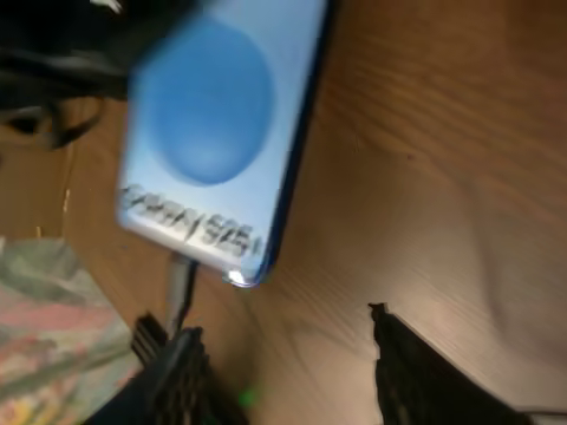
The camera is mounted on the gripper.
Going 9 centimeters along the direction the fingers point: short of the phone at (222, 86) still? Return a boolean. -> false
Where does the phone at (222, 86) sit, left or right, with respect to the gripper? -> left
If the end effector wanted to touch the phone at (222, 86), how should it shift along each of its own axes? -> left by 1.8 centimeters; up by 5.6 centimeters; forward by 6.0 centimeters
